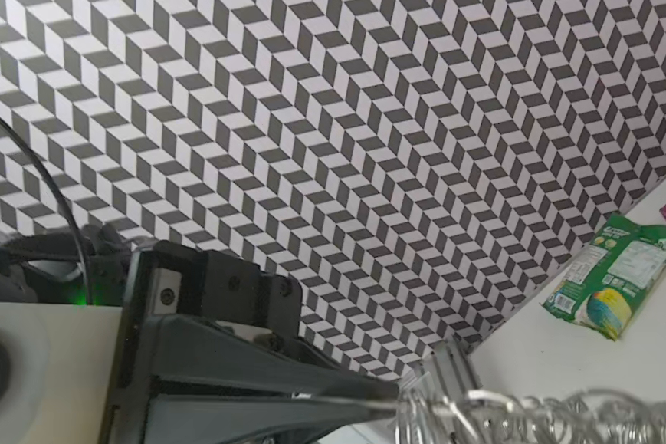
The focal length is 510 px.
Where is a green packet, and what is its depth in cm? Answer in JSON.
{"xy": [618, 264], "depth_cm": 66.3}
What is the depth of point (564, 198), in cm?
73.6
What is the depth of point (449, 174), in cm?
68.2
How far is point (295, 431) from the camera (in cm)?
20.4
